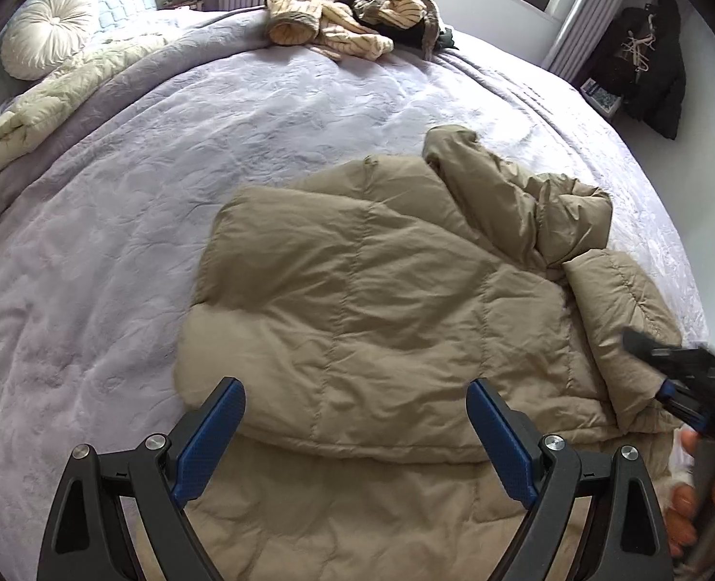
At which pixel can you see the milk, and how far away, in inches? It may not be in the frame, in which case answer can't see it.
can't see it

If I'm looking through this camera, how far away is the lavender bedspread @ (111, 258)? Reply in plain English. It may not be in the frame, in which case answer can't see it.
Approximately 7.6 inches.

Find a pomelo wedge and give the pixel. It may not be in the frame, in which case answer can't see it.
can't see it

